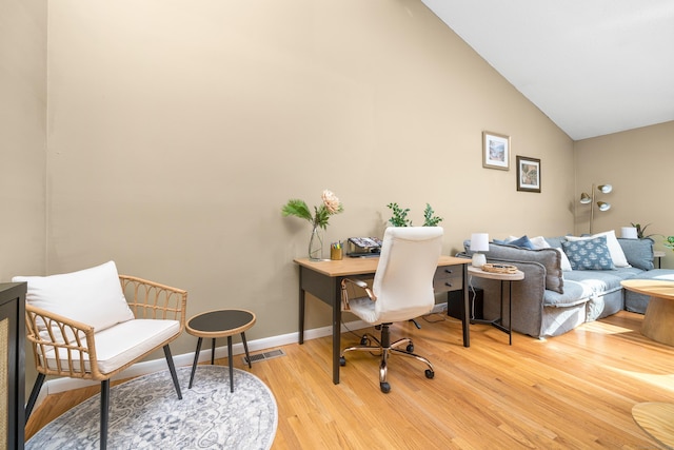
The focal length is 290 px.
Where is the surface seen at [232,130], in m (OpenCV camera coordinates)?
(-0.87, -0.79, 2.38)

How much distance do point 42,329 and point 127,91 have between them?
160 cm

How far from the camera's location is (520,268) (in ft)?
9.04

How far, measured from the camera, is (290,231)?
103 inches

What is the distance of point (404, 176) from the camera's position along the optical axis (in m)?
3.23

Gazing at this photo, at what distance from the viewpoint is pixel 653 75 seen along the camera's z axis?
342 cm

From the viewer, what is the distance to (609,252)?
374cm

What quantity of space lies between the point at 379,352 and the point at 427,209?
1623mm

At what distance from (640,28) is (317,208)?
3786mm

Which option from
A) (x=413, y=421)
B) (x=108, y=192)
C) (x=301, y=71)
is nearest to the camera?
(x=413, y=421)

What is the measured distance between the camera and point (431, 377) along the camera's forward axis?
201cm

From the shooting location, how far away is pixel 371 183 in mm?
3031

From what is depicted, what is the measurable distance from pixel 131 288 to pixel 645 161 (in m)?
6.61

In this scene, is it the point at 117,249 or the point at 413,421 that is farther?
the point at 117,249

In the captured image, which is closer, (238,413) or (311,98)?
(238,413)

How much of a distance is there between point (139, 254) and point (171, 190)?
1.69ft

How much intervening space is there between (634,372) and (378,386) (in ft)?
6.12

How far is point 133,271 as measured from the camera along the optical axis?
2.07 meters

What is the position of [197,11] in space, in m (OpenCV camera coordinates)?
(-1.09, -1.67, 2.25)

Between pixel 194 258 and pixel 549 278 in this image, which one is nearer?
pixel 194 258

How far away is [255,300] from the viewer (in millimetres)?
2467

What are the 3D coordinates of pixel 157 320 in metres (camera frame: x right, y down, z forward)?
(-1.12, 0.60, 1.80)

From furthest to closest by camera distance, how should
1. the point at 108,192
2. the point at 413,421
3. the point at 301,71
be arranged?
the point at 301,71, the point at 108,192, the point at 413,421
